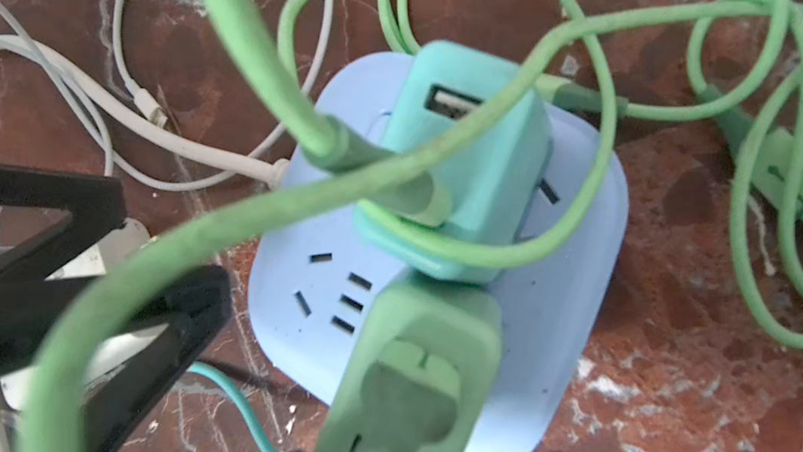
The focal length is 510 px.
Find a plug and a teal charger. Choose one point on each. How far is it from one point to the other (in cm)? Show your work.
Plug: pixel (423, 364), depth ≈ 9.1 cm
Teal charger: pixel (488, 177), depth ≈ 9.3 cm
Offset across the image ≈ 3.3 cm
Depth offset = 9.3 - 9.1 = 0.2 cm
Distance = √(offset across the image² + depth offset²) = √(3.3² + 0.2²) = 3.3 cm
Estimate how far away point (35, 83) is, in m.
0.237
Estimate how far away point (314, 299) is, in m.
0.152
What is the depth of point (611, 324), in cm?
15.7
